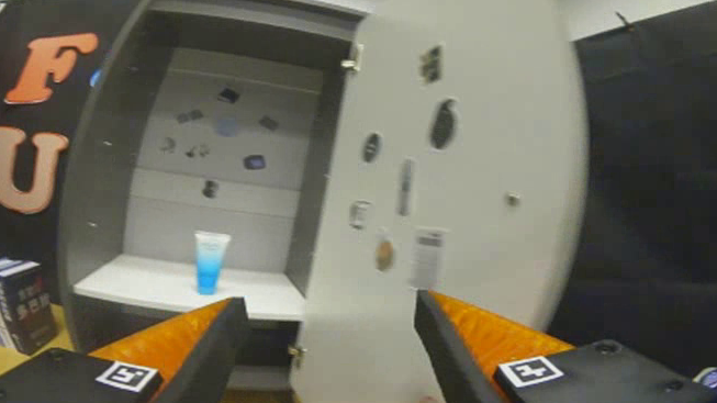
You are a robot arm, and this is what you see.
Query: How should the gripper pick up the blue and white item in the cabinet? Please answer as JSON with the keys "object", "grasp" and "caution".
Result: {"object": "blue and white tube", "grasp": "close the fingers around the middle of its body from the front and lift straight up", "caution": "squeeze gently, since it may be soft, and avoid tipping it over"}
Query: Which is the far one, the cabinet shelf at x=136, y=282 or pixel x=270, y=382?
Result: pixel x=270, y=382
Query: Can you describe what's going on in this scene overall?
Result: A gripper with black and orange fingers is facing an open cabinet with a pale door and interior decorated with stickers. A white and blue tube stands on the shelf inside. Dark coverings hang on both sides, with large orange letters on the left and a dark box below them.
Query: Which of these is closer to the viewer: the open door at x=466, y=131 or pixel x=357, y=300?
Result: the open door at x=466, y=131
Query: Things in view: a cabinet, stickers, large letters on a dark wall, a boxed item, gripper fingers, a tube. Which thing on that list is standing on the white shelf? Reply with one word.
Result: Tube
